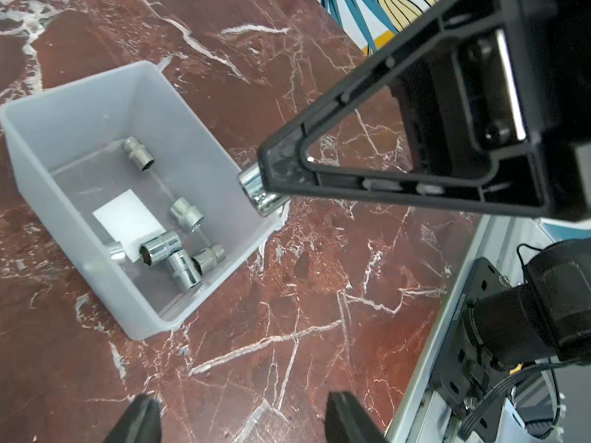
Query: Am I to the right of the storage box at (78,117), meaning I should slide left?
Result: yes
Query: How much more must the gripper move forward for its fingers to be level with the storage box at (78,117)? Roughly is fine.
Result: 18 centimeters
